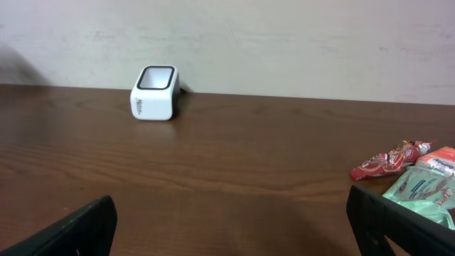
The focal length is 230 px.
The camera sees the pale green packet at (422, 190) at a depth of 28cm.
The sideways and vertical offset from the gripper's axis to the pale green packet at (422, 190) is 24cm to the right and 12cm down.
